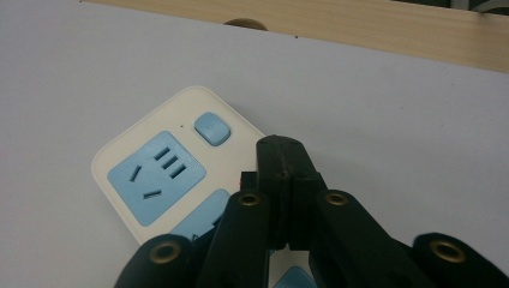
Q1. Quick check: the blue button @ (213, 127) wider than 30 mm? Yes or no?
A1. No

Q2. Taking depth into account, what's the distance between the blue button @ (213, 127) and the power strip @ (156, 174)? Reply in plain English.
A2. The straight-line distance between the blue button @ (213, 127) and the power strip @ (156, 174) is 33 mm.

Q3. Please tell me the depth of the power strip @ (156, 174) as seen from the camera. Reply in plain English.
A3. The power strip @ (156, 174) lies at roughly 117 mm from the camera.

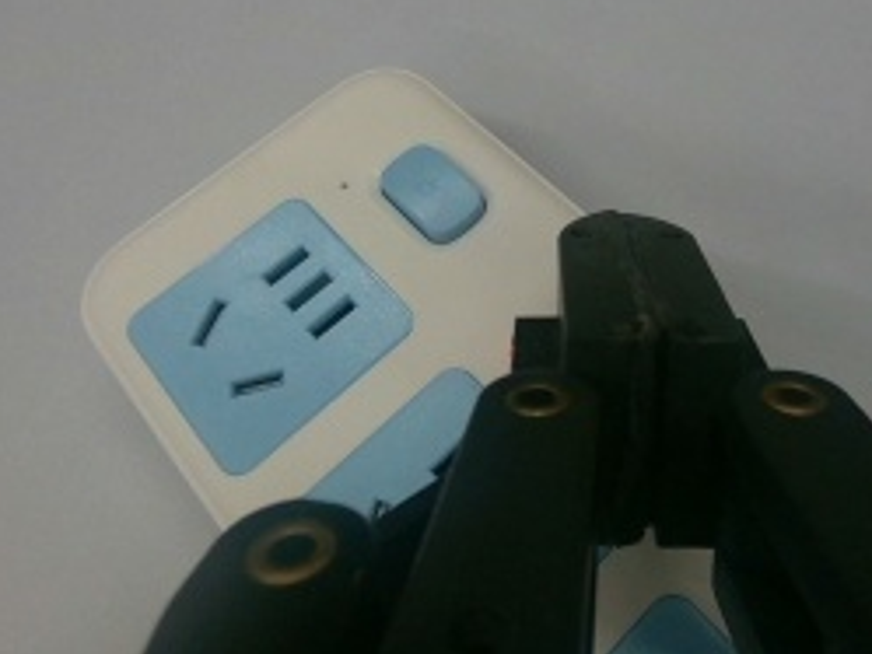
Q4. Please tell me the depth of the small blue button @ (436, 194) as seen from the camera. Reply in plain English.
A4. The small blue button @ (436, 194) lies at roughly 126 mm from the camera.

